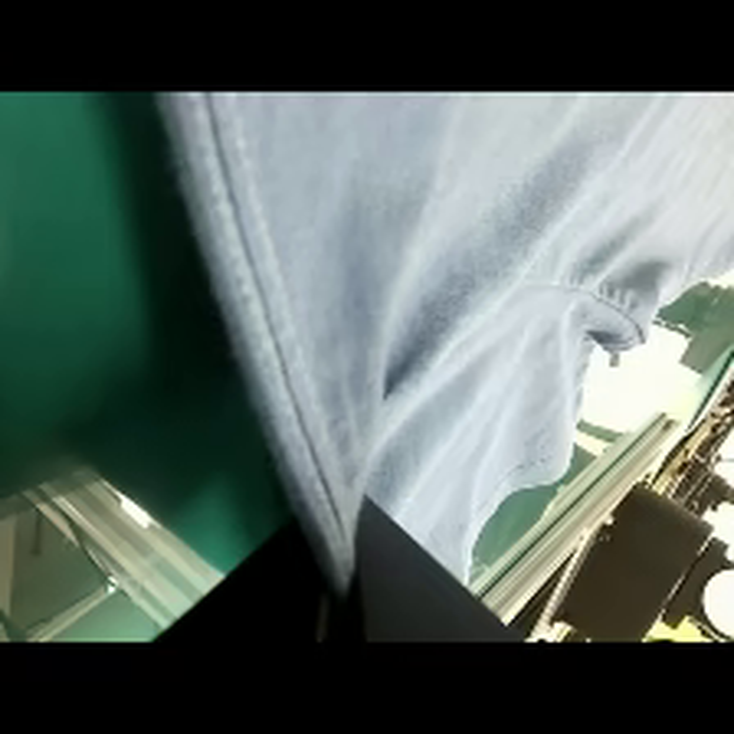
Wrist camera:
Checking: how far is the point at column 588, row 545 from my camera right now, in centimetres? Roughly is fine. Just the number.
69
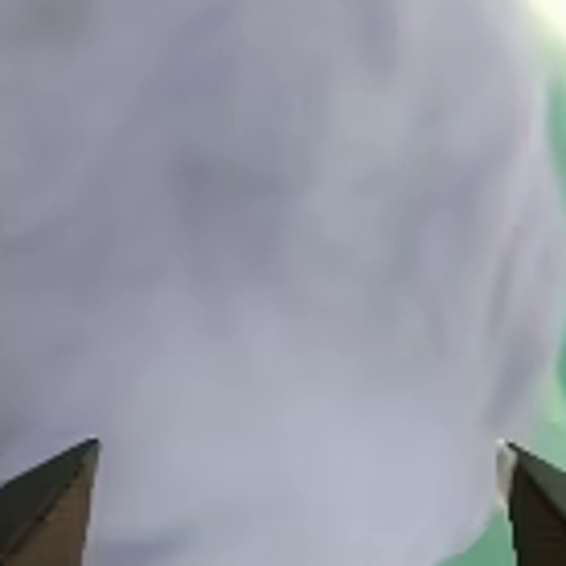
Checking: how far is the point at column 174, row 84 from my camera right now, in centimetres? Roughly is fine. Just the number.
31
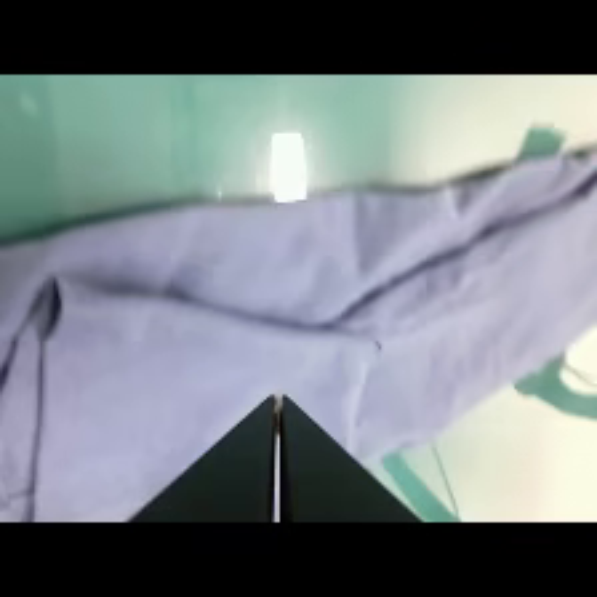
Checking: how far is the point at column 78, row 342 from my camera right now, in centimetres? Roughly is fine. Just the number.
27
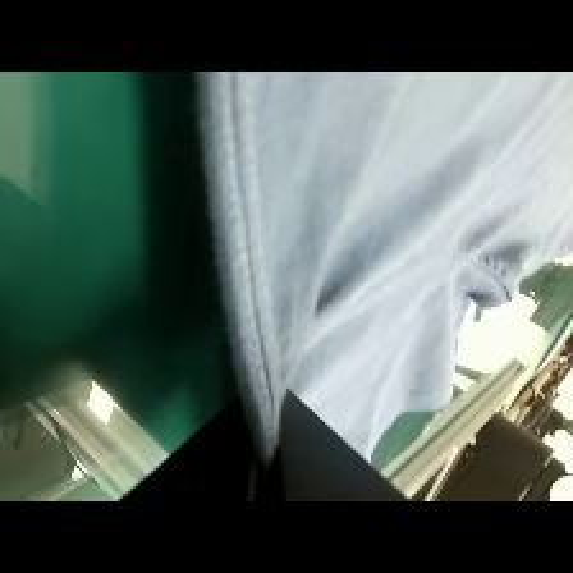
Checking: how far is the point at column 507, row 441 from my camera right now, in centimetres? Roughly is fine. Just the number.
71
